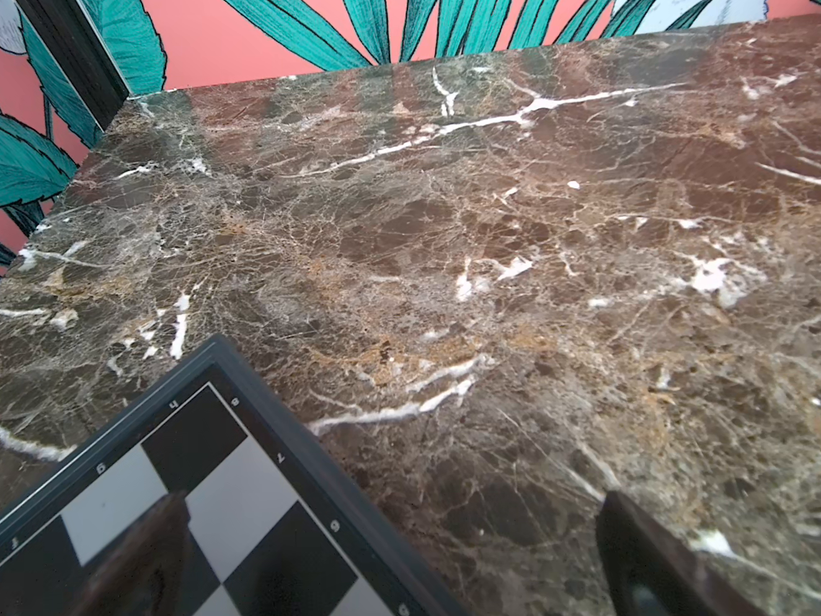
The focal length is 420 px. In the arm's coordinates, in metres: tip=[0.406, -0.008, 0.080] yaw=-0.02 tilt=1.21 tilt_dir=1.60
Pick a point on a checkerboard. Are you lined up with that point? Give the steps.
Checkerboard: at (307, 585)
Where the gripper would land if it went straight down: (397, 547)
Gap right in the picture: about -0.024 m
Gap up in the picture: about -0.007 m
Picture right, in the arm's axes = (cos(yaw), sin(yaw)) = (cos(-0.02), sin(-0.02)) = (1.000, -0.020)
Picture up, in the arm's axes = (-sin(yaw), cos(yaw)) = (0.020, 1.000)
Move = gap right * picture right + gap up * picture up = -0.024 * (1.000, -0.020) + (-0.007) * (0.020, 1.000) = (-0.024, -0.007) m
New position = tip + move = (0.406, -0.008) + (-0.024, -0.007) = (0.382, -0.015) m
Length of the move = sqrt((-0.024)^2 + (-0.007)^2) = 0.025 m
Lined up (within 0.02 m)? 0.025 >= 0.02, so no
